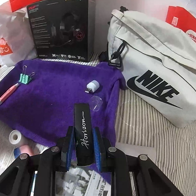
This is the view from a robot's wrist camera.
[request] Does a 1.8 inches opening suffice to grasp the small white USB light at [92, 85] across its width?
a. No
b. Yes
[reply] b
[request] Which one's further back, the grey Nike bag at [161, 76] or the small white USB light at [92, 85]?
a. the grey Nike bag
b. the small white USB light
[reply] b
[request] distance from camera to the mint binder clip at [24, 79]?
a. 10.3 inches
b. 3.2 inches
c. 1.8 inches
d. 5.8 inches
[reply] a
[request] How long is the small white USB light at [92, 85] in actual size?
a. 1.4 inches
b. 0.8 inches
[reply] a
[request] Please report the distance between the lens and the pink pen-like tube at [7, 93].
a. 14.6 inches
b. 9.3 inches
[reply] b
